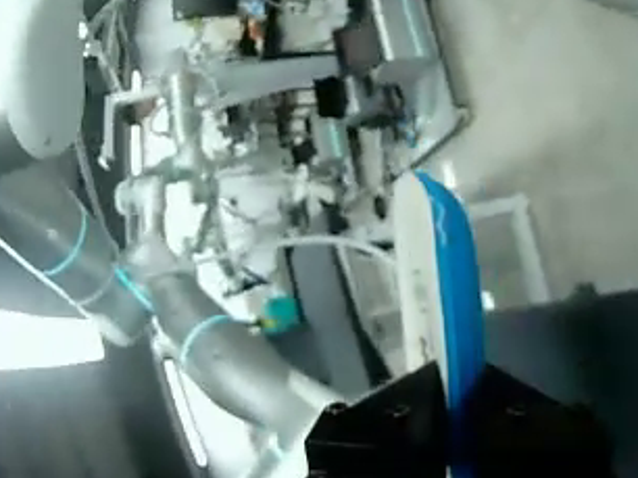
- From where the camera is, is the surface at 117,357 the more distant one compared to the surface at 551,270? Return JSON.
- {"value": true}
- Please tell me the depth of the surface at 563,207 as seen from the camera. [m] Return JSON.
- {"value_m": 1.2}
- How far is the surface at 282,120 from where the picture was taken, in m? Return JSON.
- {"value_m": 4.0}
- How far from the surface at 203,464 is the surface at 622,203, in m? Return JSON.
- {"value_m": 5.7}
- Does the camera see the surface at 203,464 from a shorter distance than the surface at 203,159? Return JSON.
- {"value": false}
